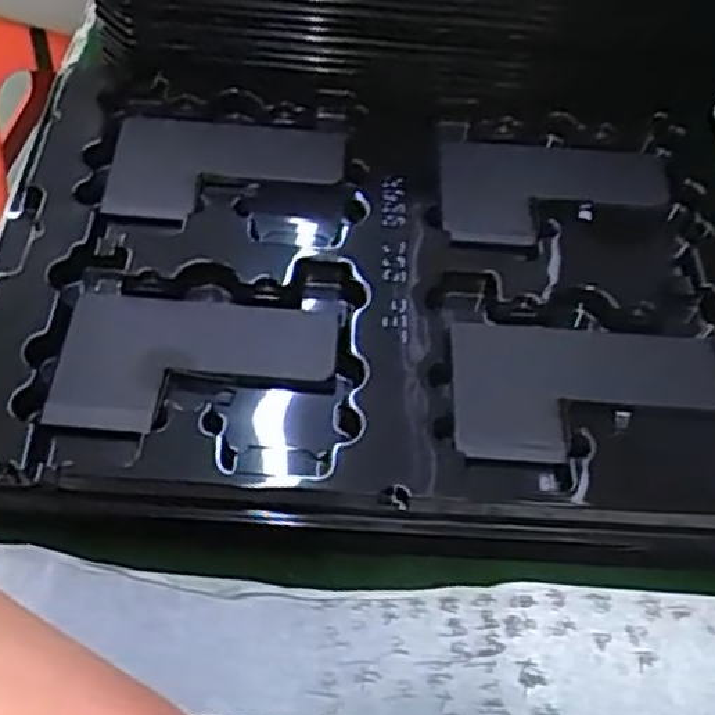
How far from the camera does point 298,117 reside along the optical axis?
0.389 m

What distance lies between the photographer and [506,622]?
0.282 meters

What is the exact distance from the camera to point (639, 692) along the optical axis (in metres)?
0.272

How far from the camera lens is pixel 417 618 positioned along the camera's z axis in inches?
11.04

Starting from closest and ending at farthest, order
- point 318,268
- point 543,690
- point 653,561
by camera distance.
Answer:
1. point 543,690
2. point 653,561
3. point 318,268

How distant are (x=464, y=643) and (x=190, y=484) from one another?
10.0 centimetres

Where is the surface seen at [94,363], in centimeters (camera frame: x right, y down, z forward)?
(-9.1, 0.2, 30.6)

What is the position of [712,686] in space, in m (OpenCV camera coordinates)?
(0.110, 0.102, 0.276)

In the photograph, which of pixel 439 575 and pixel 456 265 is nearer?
pixel 439 575

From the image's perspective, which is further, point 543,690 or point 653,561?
point 653,561

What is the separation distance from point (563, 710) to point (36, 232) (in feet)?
0.813

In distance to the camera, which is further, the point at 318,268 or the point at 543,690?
the point at 318,268

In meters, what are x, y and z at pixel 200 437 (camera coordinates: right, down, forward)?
(-0.050, 0.025, 0.281)

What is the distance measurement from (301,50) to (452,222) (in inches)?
4.97

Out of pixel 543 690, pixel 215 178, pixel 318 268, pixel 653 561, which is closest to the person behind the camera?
pixel 543 690

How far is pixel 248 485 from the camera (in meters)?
0.272

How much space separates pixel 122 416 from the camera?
11.46 inches

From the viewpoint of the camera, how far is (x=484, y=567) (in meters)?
0.293

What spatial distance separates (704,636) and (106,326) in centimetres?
22.8

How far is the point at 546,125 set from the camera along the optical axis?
398 mm

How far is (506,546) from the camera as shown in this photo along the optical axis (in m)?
0.294

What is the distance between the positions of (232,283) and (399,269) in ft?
0.207

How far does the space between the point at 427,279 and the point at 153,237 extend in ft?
0.350
